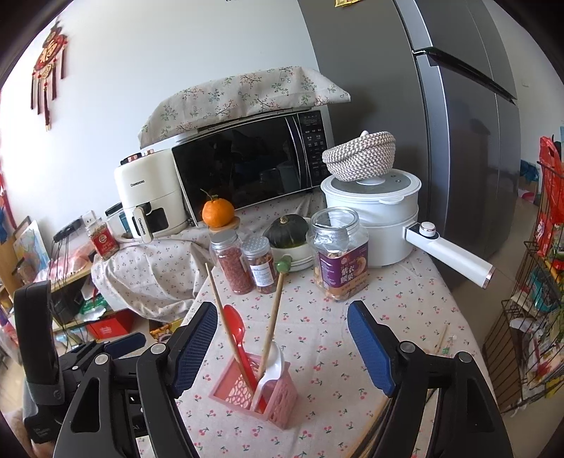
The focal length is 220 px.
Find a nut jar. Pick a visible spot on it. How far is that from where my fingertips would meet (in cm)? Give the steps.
Where the fingertips would meet: at (285, 307), depth ≈ 12.9 cm
Nut jar: at (337, 239), depth ≈ 35.4 cm
Ahead = object depth - fingertip depth = 35.4 - 12.9 = 22.5 cm
Right of the fingertips ≈ 8.9 cm
Down from the fingertips ≈ -5.0 cm
Straight-line distance = sqrt(ahead^2 + right^2 + down^2) = sqrt(22.5^2 + 8.9^2 + (-5.0)^2) = 24.7 cm
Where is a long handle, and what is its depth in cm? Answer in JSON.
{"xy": [230, 339], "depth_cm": 24.1}
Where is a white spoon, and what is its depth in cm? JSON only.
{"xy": [275, 363], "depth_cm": 21.1}
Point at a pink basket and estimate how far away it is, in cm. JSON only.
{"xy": [230, 390], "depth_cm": 22.4}
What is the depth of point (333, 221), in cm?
37.7
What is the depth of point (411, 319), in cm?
33.0
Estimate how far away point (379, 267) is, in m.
0.460
